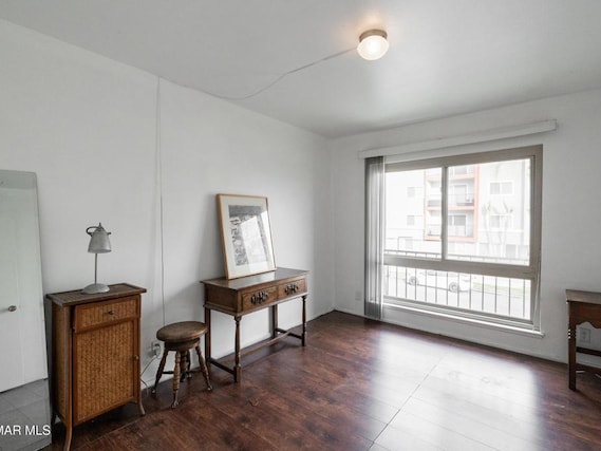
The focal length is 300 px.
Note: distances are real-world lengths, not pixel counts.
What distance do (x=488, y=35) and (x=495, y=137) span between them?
1.51 m

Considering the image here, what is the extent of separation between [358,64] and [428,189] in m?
2.01

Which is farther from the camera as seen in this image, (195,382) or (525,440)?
(195,382)

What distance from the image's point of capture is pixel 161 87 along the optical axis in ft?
8.41

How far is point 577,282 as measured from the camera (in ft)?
8.94

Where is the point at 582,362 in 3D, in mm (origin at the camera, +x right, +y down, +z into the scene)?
(2580, 1256, 2682)

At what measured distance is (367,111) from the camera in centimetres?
329

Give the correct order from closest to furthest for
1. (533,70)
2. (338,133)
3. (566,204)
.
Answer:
(533,70) < (566,204) < (338,133)

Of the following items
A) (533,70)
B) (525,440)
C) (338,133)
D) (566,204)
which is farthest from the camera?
(338,133)

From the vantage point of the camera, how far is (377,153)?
392 cm

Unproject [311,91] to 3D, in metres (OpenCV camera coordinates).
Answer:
(0.10, -1.23, 2.78)

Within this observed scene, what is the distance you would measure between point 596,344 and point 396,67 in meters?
3.00

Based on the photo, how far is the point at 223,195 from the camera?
9.87ft

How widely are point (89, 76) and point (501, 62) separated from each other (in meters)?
2.96

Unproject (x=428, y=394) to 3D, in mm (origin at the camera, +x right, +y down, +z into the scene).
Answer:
(998, 1317, 2334)

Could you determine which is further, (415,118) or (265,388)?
(415,118)

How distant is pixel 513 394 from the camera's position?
2311 mm

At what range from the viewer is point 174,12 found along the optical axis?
5.70ft

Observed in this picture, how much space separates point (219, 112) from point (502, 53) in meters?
2.38

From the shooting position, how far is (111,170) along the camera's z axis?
231 centimetres

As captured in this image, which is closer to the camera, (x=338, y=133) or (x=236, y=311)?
(x=236, y=311)

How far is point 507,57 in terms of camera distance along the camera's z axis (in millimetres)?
2115

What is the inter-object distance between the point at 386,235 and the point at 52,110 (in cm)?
354
